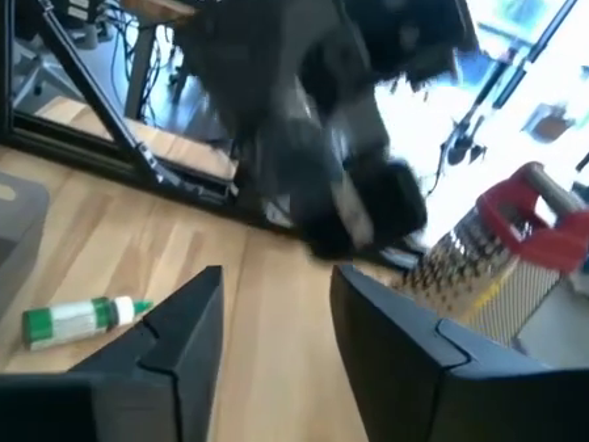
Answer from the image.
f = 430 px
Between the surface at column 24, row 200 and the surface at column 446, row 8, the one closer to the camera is the surface at column 446, row 8.
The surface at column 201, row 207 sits 60.2 centimetres from the camera.
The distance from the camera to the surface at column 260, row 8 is 15.0 centimetres.
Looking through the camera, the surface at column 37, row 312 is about 35.1 centimetres away.
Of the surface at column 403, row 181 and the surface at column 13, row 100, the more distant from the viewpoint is the surface at column 13, row 100.
